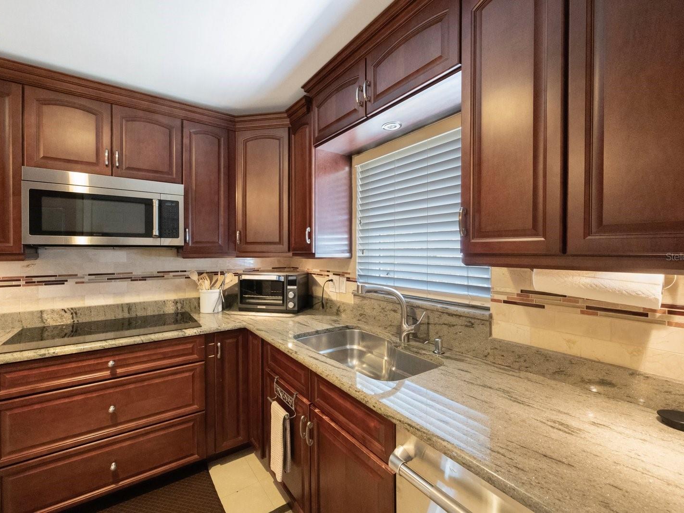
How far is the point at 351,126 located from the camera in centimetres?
165

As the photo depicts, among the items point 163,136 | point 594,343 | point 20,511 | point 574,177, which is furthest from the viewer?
point 163,136

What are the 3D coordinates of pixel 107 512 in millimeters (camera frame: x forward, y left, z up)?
(1617, 1226, -1334)

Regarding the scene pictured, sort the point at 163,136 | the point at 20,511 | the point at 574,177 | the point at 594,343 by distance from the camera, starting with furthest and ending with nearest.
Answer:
the point at 163,136 > the point at 20,511 > the point at 594,343 > the point at 574,177

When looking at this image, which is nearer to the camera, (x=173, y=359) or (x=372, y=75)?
(x=372, y=75)

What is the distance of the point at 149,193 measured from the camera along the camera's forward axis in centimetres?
193

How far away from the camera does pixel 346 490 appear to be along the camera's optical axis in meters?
1.21

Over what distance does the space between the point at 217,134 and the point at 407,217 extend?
1466 mm

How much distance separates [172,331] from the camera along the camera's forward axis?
180 centimetres

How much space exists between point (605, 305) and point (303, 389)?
1.19 m

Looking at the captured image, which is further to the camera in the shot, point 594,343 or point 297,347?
point 297,347

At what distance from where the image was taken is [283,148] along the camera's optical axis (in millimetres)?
2266

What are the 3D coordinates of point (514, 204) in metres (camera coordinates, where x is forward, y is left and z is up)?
(0.99, -0.51, 0.16)

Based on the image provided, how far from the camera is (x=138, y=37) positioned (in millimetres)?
1452

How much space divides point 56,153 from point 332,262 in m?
1.77

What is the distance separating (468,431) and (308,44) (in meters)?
1.73

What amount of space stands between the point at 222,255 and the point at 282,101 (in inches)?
45.4

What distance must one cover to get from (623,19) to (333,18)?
3.42ft

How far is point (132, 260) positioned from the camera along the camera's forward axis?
7.17ft

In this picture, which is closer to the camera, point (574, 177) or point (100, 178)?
point (574, 177)

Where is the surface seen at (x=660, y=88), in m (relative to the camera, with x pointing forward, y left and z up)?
(0.73, -0.68, 0.36)

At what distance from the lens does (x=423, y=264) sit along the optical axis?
179 cm

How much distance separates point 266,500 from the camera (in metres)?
1.72
